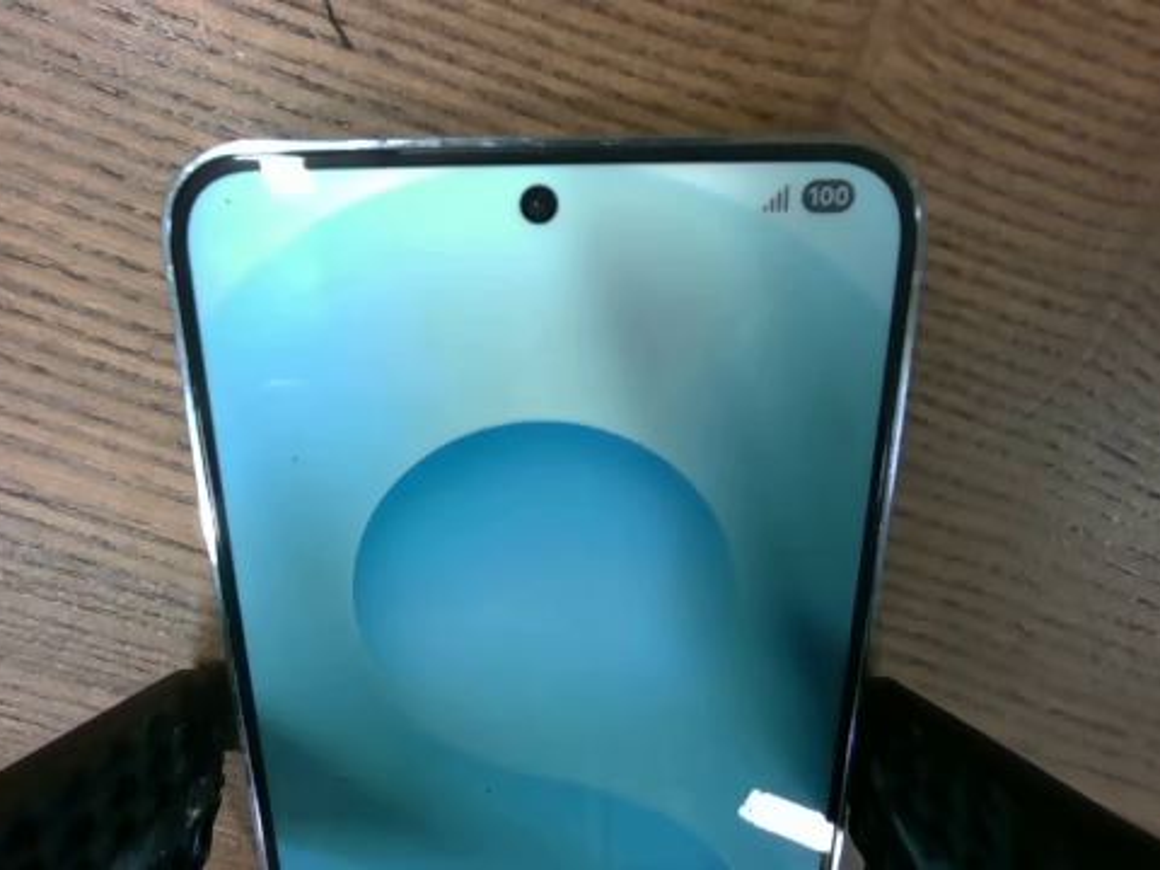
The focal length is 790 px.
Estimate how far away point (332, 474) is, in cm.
7.8
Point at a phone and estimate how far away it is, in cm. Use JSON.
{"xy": [544, 346], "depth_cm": 7.4}
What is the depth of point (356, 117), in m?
0.077
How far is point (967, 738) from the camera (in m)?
0.076
